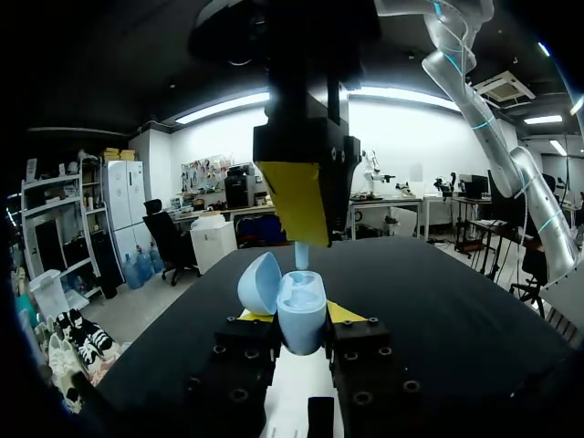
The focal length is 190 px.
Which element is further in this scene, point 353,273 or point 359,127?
point 359,127

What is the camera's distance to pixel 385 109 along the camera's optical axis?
2656 mm

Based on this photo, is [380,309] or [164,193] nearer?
[380,309]

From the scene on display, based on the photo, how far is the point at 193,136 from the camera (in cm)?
294.5

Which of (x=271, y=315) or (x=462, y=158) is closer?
(x=271, y=315)

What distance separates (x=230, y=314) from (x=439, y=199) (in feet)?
9.898

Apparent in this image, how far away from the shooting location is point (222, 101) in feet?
7.438

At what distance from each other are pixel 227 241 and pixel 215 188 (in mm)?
1376

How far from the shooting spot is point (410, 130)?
2.678 meters

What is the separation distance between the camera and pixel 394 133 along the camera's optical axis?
2717 mm

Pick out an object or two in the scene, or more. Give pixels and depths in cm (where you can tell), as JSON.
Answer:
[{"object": "case", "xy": [301, 315], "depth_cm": 8.4}, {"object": "pale earbud", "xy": [301, 256]}]

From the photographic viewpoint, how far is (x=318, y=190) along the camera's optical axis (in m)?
0.060

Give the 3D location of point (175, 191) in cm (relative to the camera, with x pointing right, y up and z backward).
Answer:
(-257.8, 77.0, -315.1)

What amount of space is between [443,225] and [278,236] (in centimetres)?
308.7

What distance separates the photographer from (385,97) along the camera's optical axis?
2.607 meters

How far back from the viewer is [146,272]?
2025 millimetres

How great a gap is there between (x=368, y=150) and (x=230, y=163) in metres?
2.289

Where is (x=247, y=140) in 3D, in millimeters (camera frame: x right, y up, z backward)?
(-976, 1523, -2915)
